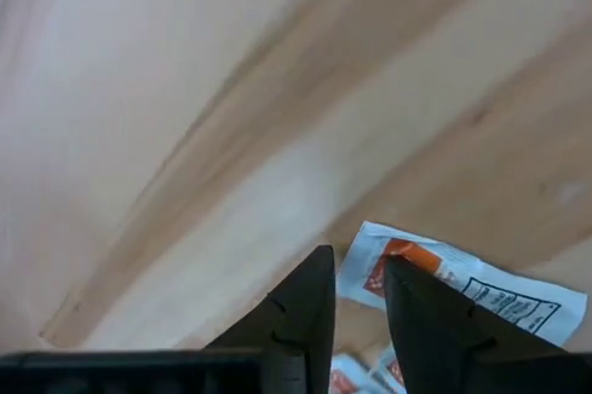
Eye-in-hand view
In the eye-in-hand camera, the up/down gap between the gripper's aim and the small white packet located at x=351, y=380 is 5.7 cm down.
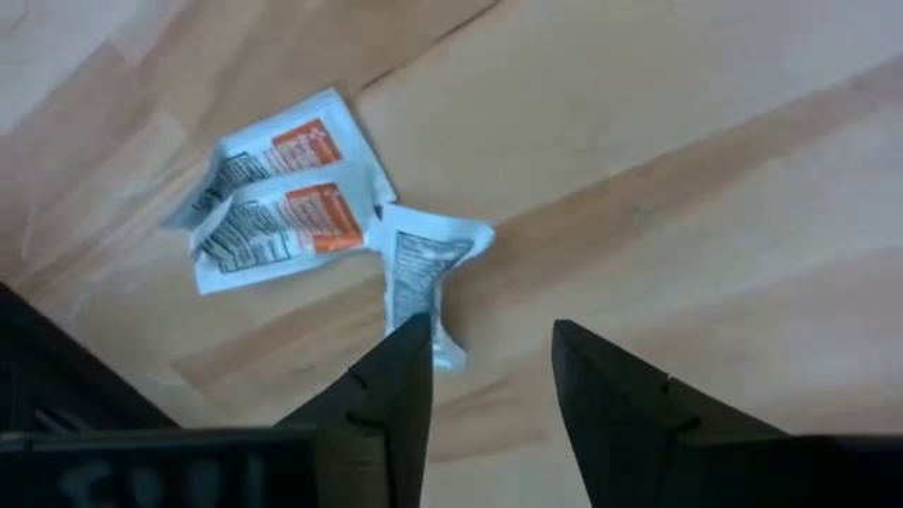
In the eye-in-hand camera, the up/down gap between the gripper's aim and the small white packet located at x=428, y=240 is 1.7 cm up.
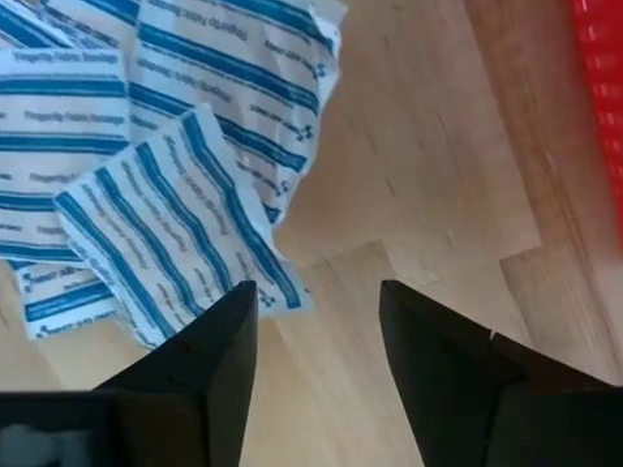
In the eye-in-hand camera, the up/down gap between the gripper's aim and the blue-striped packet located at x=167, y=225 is 1.6 cm up.
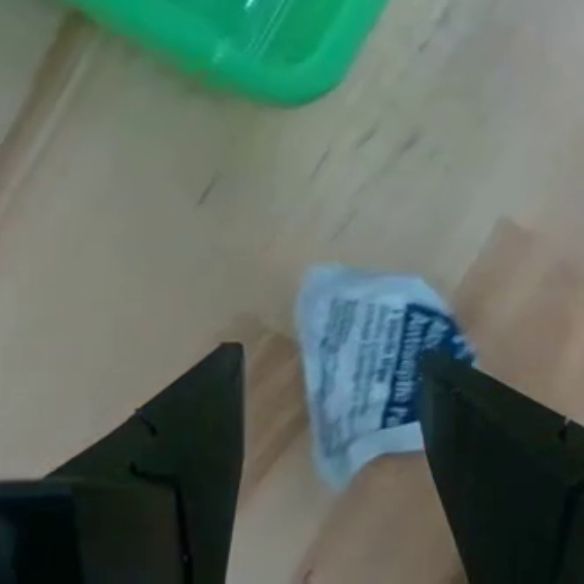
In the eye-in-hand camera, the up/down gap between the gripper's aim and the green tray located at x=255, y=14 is 6.6 cm up.
